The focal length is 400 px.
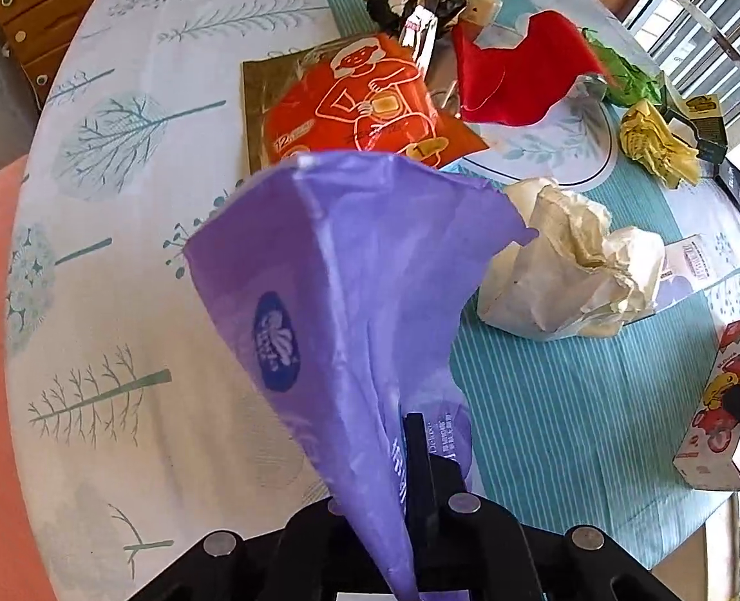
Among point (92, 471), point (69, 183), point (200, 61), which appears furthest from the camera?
point (200, 61)

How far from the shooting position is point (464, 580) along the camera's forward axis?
0.212 feet

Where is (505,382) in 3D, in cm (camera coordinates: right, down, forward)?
(7.2, 4.3, 19.7)

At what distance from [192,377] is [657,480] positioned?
0.29 m

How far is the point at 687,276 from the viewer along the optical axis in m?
0.22

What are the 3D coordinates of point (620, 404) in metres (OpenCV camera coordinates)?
(0.152, 0.061, 0.199)

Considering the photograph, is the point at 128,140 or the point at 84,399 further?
the point at 128,140

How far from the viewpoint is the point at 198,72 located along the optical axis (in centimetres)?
23.5

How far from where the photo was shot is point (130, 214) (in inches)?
7.81

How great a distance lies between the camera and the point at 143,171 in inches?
8.15

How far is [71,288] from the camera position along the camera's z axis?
18.2cm

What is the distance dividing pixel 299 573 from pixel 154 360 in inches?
6.10

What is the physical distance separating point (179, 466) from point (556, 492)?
0.20m

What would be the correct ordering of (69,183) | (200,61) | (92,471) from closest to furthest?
(92,471) < (69,183) < (200,61)

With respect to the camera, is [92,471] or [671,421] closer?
[92,471]

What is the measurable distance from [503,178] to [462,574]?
0.23m

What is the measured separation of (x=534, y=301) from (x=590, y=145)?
0.18 metres

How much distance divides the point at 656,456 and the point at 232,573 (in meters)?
0.26

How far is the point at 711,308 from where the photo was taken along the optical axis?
0.769 feet

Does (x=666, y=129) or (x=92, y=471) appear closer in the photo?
(x=92, y=471)

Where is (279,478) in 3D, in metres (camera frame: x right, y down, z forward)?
(-0.044, 0.083, 0.170)

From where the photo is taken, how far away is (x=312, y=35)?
261 mm

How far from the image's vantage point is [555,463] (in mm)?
186
